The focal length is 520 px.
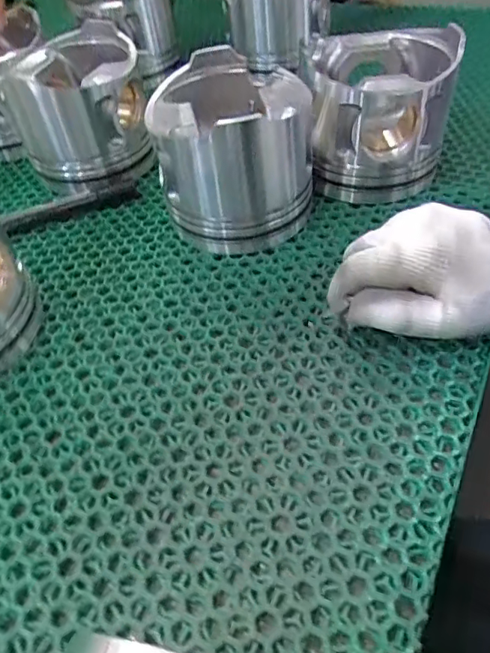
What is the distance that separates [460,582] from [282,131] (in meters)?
0.329

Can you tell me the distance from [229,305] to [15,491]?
0.540 feet

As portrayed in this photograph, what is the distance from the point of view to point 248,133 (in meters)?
0.325

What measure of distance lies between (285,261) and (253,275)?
2.6cm

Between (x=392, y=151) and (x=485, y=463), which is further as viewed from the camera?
(x=485, y=463)

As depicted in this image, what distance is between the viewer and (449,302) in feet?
0.907

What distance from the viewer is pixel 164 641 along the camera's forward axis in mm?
223

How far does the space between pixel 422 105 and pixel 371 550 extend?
0.910 ft

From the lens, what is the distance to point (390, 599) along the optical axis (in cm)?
22.5

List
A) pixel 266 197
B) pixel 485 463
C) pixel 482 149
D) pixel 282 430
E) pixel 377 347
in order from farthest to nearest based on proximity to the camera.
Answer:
pixel 485 463 > pixel 482 149 > pixel 266 197 > pixel 377 347 > pixel 282 430

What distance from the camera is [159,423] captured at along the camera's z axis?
0.955 ft

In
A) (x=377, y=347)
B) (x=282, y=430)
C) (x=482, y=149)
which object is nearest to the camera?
(x=282, y=430)

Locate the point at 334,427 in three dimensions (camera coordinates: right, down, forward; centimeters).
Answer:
(4.9, 5.5, 28.2)

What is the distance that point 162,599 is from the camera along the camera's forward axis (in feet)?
0.768

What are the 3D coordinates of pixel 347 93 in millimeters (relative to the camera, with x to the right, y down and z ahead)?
(66, -151, 338)

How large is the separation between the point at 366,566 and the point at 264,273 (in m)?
0.196

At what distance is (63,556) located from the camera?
0.815 ft

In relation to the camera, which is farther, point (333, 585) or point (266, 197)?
point (266, 197)

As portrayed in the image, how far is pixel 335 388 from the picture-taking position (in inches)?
11.75

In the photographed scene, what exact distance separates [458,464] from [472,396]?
43mm

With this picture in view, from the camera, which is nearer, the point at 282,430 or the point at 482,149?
the point at 282,430

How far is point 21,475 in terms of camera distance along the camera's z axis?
0.910ft

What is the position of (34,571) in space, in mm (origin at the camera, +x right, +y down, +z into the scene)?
(-99, 115, 245)
